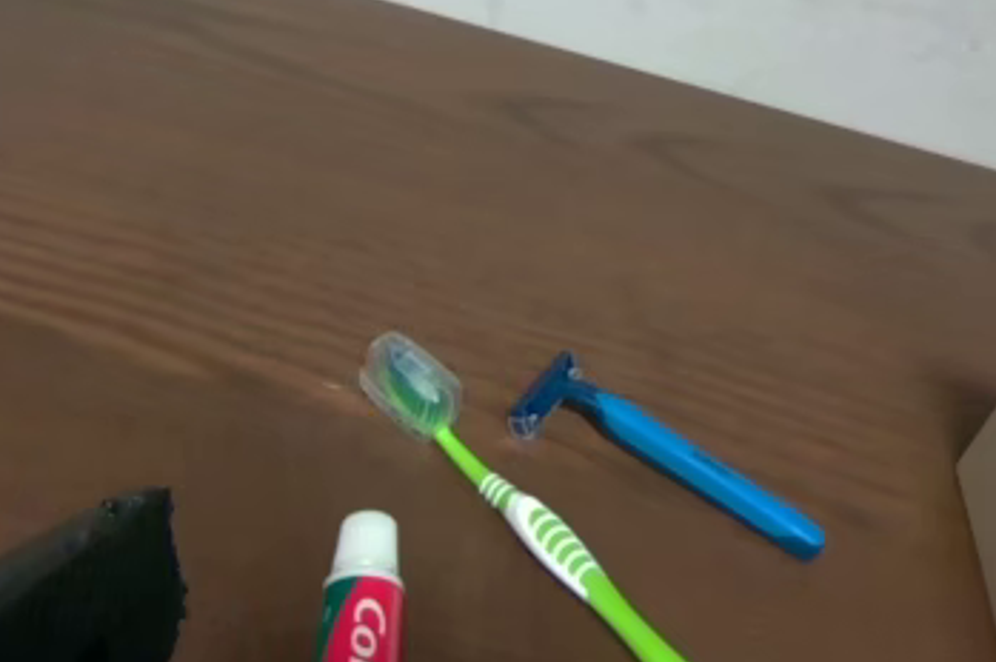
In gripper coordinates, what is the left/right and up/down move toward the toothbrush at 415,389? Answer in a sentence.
In the gripper's own frame, pointing the fingers straight at the toothbrush at 415,389 calls for a shift of 6.4 centimetres to the left and 12.2 centimetres down.
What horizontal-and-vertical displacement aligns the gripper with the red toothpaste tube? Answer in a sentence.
You point straight at the red toothpaste tube after moving 6.2 centimetres to the left and 12.4 centimetres down.
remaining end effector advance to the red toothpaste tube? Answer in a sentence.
Projected onto the approach axis, the distance from the fingertips to the red toothpaste tube comes to 9.9 centimetres.
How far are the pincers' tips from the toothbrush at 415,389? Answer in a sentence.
The separation between the fingertips and the toothbrush at 415,389 measures 22.9 centimetres.
